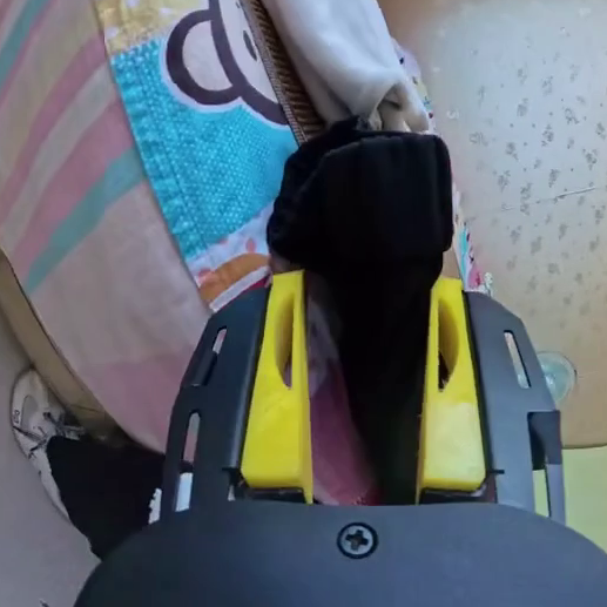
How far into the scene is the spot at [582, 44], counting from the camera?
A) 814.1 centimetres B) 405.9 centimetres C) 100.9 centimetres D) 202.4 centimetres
C
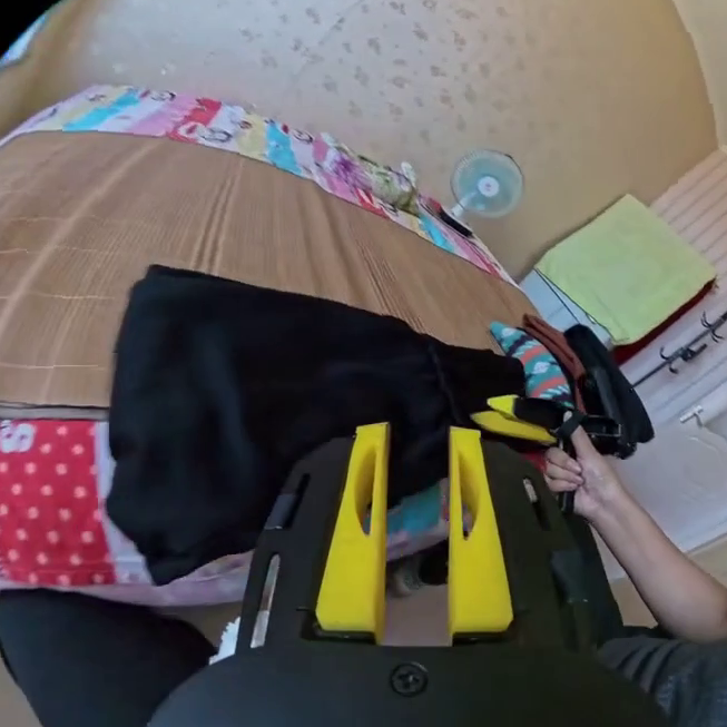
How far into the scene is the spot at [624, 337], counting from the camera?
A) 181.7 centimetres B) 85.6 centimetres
A
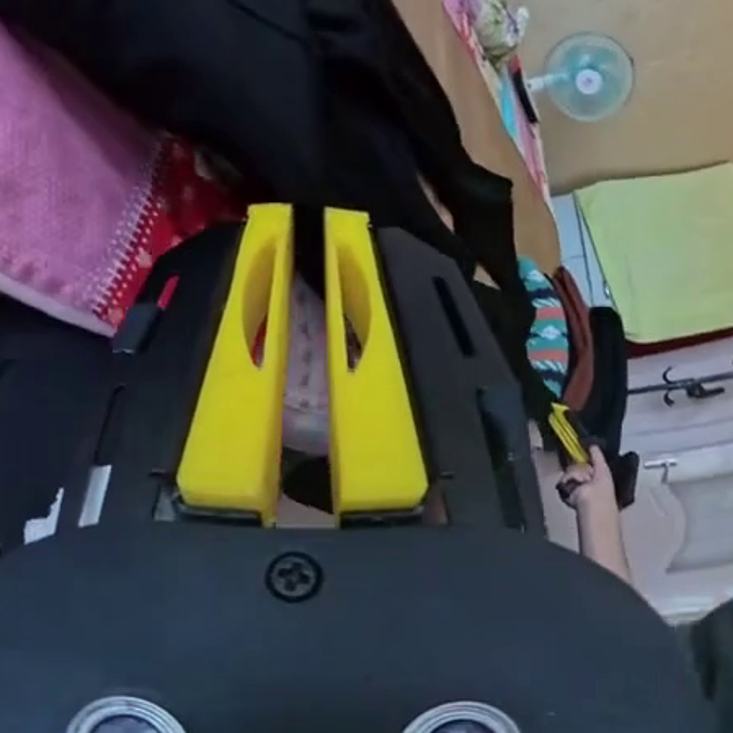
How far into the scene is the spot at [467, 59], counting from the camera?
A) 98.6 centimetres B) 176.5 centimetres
A
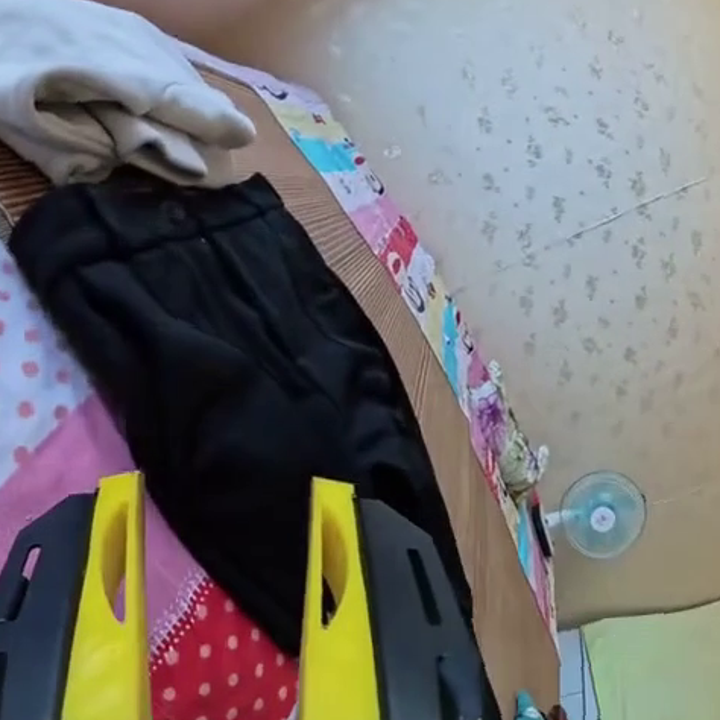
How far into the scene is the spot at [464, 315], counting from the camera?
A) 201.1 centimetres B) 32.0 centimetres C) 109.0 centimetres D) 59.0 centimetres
A
